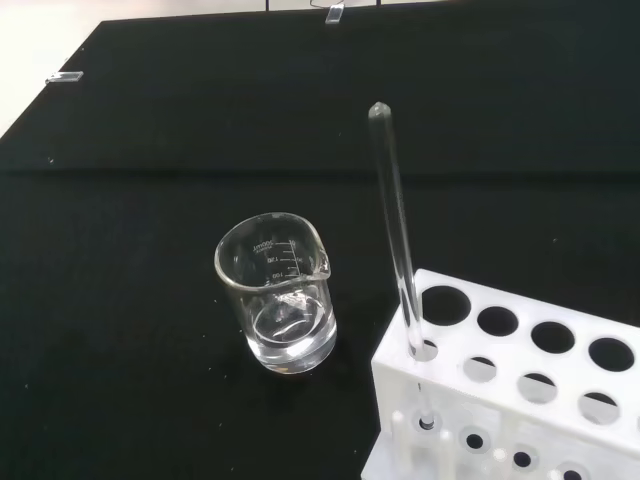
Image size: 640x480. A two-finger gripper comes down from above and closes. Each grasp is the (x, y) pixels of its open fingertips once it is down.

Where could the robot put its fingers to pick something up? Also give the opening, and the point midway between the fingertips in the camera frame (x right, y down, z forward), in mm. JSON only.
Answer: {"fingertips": [[210, 300], [341, 260]], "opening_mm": 89, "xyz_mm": [-30, 26, 401]}

